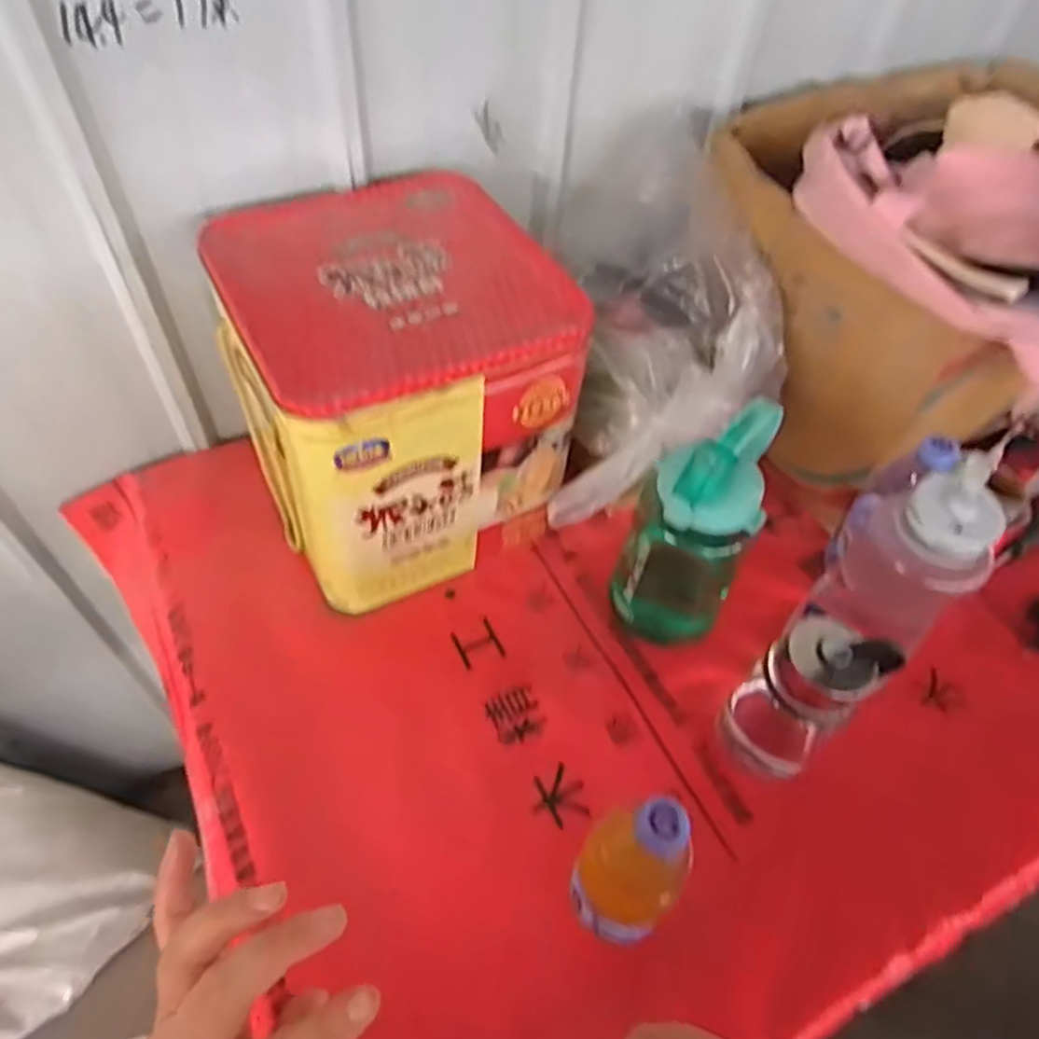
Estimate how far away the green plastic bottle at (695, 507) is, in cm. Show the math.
Edges: (759, 399), (638, 637)
Physical size ≈ 24.2 cm
Size in the image = √((759 − 638)² + (637 − 399)²) = 267 px
Focal length ≈ 710 px
Depth = focal length × physical size ÷ size in the image = 710 × 24.2 ÷ 267 = 64.4 cm
